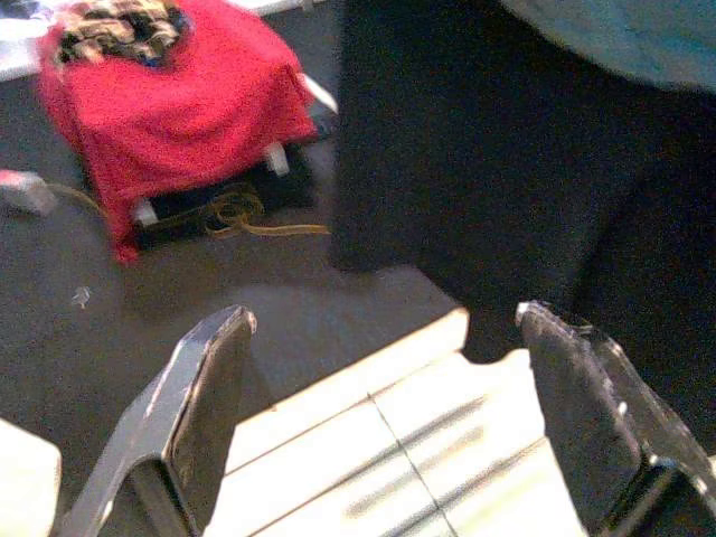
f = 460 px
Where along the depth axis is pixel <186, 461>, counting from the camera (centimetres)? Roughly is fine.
Pixel <186, 461> sits about 7 cm away.
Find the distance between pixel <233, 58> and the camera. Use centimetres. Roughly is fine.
It's roughly 107 cm from the lens.
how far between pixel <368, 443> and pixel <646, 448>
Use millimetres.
Best guess: 839 mm.
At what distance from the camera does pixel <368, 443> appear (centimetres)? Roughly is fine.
Somewhere near 85 cm.
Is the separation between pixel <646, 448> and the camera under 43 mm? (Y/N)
N.
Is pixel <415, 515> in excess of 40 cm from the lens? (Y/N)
Y.
